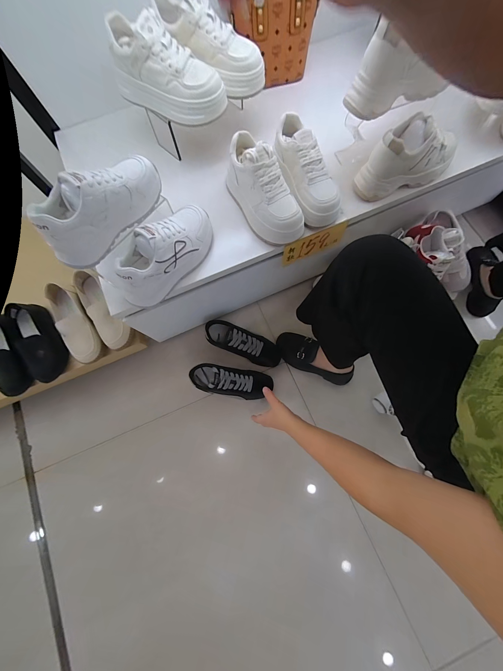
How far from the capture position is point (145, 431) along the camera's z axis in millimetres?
904

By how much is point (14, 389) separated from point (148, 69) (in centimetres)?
77.5

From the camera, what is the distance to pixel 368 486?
0.337 metres

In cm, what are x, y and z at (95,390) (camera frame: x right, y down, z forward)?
(-48.9, 17.2, 76.2)

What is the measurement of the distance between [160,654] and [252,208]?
1191 mm

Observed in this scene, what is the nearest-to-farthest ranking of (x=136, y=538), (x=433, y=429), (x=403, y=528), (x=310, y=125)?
(x=403, y=528)
(x=433, y=429)
(x=136, y=538)
(x=310, y=125)

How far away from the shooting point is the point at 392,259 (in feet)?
1.168

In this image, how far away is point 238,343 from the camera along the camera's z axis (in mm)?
677

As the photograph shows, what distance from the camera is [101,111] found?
648 mm

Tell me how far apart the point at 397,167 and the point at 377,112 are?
4.26 inches

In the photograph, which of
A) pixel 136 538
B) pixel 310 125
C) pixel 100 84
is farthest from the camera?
pixel 310 125

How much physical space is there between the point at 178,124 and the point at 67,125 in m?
0.395

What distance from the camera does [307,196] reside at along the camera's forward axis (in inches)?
19.67

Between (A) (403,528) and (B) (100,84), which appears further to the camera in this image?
(B) (100,84)

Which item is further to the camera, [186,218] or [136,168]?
[186,218]

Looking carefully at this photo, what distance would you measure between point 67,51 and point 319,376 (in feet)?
3.219

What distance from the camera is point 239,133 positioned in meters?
0.486

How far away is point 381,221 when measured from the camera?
0.694 metres

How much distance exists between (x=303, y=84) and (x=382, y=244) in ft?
2.050

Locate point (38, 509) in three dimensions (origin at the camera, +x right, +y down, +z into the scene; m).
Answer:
(-0.583, 0.478, 0.667)

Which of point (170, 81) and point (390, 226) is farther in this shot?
point (390, 226)

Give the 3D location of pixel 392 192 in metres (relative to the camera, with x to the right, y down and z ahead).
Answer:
(0.320, -0.323, 0.552)

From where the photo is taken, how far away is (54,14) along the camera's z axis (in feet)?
1.560
